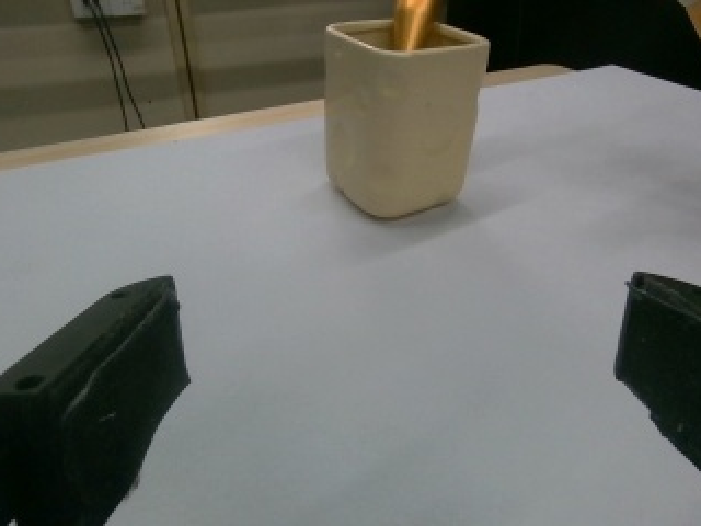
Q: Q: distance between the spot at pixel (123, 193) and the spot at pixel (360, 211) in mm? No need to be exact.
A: 170
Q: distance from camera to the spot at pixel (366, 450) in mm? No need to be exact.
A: 187
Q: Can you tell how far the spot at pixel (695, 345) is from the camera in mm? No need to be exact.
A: 73
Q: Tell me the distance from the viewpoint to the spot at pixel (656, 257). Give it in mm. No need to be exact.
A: 296
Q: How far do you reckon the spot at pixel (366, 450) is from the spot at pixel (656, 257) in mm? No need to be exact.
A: 229
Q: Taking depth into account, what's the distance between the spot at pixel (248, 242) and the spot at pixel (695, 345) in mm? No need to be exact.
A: 255
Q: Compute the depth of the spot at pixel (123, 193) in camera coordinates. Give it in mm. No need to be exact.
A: 341
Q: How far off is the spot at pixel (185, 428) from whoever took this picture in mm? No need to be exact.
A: 193
